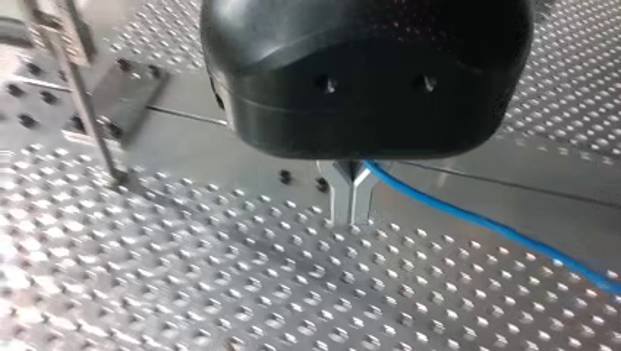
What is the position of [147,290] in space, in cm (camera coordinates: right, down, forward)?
(-10.6, 6.3, 28.0)

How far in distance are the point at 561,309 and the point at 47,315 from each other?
1.077 ft

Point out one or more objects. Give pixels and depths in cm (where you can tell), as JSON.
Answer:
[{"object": "blue cable", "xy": [484, 223]}, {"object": "perforated table", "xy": [220, 291], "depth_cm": 28.4}]

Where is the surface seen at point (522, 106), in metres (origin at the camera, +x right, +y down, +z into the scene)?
(0.204, -0.083, 0.442)

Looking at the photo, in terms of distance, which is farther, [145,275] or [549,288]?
[549,288]

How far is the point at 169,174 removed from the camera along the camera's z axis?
0.340 m

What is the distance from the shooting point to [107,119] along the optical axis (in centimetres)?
36.2

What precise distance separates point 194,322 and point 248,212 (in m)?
0.088

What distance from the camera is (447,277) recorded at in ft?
1.014

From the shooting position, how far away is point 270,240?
31.2 cm

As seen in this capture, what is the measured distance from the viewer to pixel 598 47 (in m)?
0.521

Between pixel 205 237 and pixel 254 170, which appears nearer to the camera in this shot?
pixel 205 237

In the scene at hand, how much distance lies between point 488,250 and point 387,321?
10.0 centimetres

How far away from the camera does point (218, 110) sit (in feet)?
1.284

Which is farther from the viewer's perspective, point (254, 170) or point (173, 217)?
point (254, 170)

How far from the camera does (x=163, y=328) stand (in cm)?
26.6

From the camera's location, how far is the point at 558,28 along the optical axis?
21.46 inches
